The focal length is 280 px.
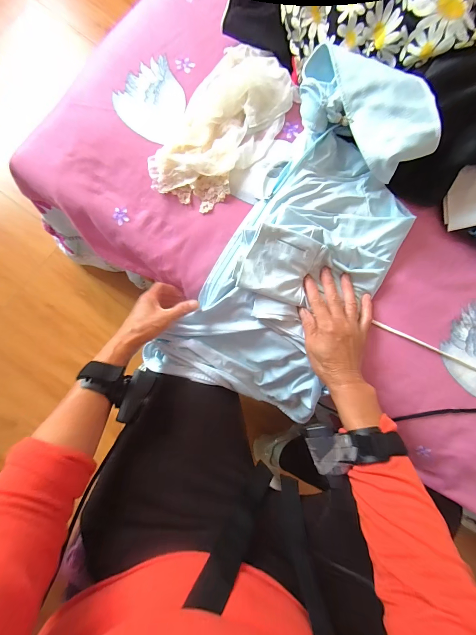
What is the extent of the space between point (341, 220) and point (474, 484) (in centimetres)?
48.9

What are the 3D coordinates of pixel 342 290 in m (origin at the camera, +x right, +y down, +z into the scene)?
(0.152, -0.039, 0.411)

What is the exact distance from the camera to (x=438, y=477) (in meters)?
0.48

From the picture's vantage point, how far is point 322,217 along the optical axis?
405mm

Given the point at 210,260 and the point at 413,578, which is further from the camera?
the point at 210,260

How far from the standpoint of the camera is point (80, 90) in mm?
418

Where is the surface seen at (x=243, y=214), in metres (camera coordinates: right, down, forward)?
(0.007, -0.149, 0.407)

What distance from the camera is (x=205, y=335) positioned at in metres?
0.47

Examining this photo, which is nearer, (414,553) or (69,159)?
(414,553)

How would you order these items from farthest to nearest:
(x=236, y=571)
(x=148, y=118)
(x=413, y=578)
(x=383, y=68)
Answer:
(x=148, y=118) > (x=383, y=68) > (x=236, y=571) > (x=413, y=578)

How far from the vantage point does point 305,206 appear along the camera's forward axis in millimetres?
398

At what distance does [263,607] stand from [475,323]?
0.48 m

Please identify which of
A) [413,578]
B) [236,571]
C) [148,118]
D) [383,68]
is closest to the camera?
[413,578]

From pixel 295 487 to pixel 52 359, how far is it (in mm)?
874

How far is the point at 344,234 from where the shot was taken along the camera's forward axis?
41.3cm

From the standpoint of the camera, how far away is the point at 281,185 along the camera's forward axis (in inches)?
15.61

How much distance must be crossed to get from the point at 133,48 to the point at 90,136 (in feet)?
0.52

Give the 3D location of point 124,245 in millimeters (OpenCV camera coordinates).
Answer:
(-189, -121, 465)

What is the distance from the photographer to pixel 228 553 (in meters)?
0.29

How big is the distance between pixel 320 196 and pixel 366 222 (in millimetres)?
78

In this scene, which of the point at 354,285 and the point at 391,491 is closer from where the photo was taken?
the point at 391,491

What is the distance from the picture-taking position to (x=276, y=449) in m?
0.83

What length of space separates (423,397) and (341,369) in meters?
0.18
